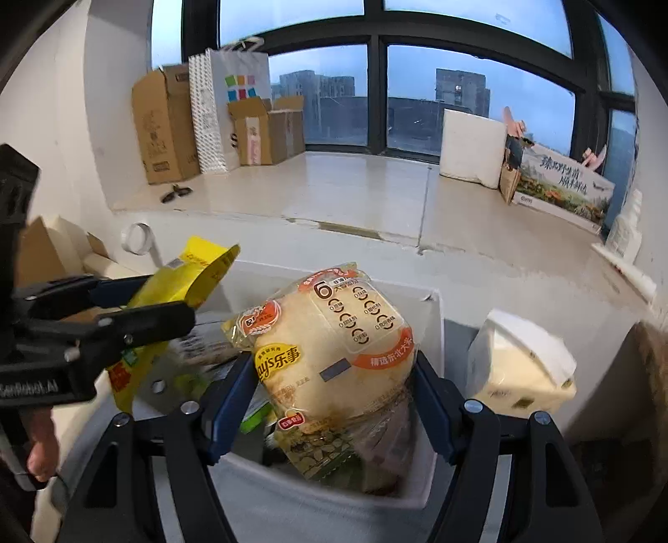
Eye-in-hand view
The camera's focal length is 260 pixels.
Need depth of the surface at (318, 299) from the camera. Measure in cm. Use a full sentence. The distance between the lens and the surface at (318, 299) is 12.2 cm.
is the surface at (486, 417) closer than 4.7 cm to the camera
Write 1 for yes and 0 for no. 0
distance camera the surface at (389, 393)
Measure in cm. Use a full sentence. The surface at (389, 393) sits 9.8 cm from the camera.
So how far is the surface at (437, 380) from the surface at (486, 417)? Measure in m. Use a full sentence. The straight-line distance between the surface at (437, 380) and the surface at (486, 417) is 0.028 m.
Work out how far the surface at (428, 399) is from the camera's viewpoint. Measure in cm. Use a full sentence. From the lens, the surface at (428, 399) is about 8.4 cm away.
